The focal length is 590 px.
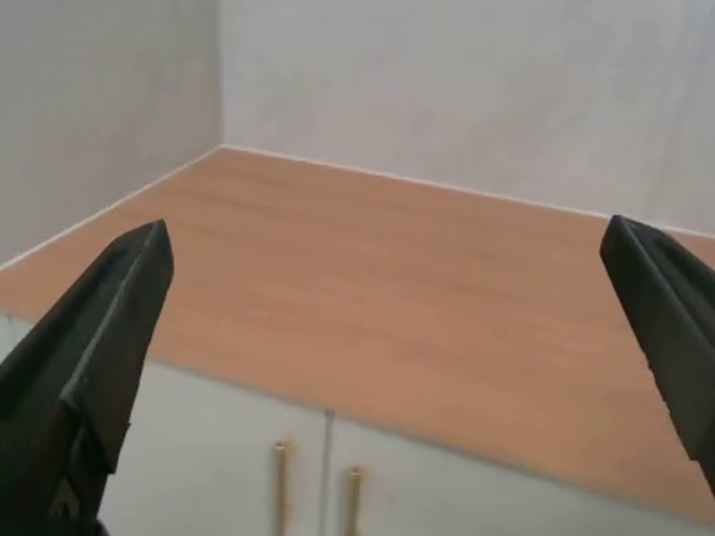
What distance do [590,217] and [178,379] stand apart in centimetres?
71.5

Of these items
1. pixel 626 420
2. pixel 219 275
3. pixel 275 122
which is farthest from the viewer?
pixel 275 122

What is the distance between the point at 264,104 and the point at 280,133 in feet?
0.202

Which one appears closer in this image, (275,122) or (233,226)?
(233,226)

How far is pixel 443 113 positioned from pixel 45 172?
0.629 meters

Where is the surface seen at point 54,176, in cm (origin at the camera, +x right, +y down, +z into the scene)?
(-40.6, -12.2, 76.9)

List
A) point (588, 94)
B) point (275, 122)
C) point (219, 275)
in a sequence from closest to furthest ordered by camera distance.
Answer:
point (219, 275), point (588, 94), point (275, 122)

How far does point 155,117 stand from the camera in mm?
930

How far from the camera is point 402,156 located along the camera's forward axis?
1.073m

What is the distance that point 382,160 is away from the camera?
109.0cm

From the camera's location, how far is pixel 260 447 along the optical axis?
0.637 meters

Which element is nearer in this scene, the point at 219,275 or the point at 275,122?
the point at 219,275

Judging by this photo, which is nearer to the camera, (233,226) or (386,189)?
(233,226)

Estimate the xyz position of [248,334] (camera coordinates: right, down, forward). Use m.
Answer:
(-0.118, 0.071, 0.628)

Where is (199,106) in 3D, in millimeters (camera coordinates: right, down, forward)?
(-282, -287, 1030)

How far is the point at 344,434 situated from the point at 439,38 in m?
0.674

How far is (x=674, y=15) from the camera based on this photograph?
2.735 feet

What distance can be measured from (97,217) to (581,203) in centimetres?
78.4

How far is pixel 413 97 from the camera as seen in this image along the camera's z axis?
3.327ft

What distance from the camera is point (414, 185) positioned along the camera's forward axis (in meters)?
1.062

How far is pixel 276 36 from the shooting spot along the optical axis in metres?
1.040

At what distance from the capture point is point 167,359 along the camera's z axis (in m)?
0.598

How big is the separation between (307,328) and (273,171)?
50.3 cm
